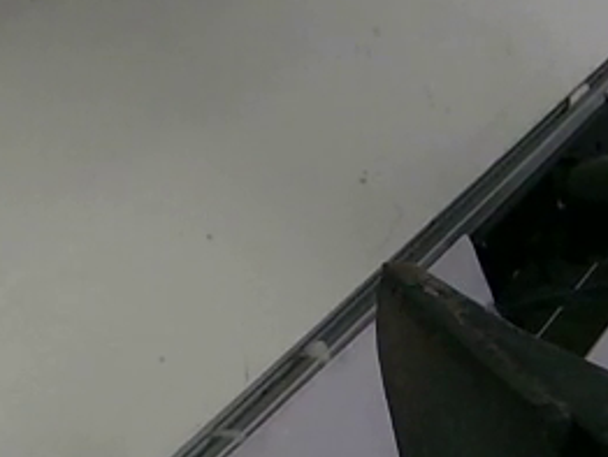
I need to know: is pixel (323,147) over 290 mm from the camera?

yep

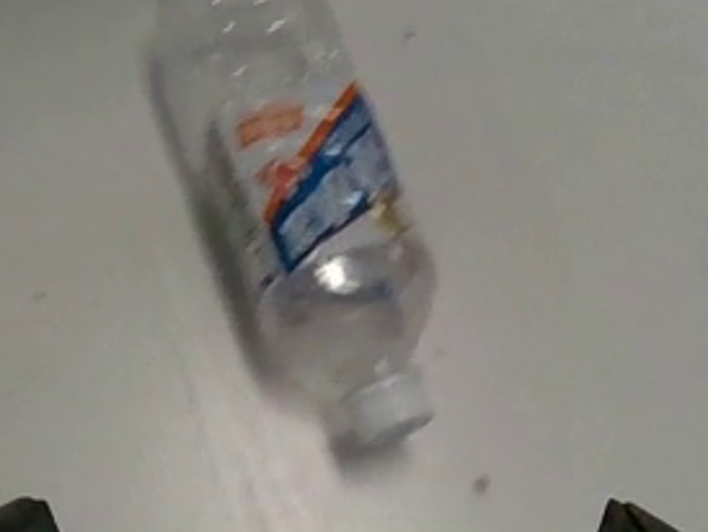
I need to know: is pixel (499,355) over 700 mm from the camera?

nope

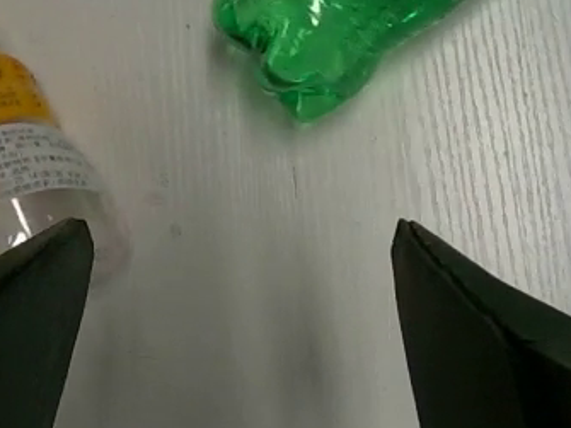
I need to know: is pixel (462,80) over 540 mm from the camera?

nope

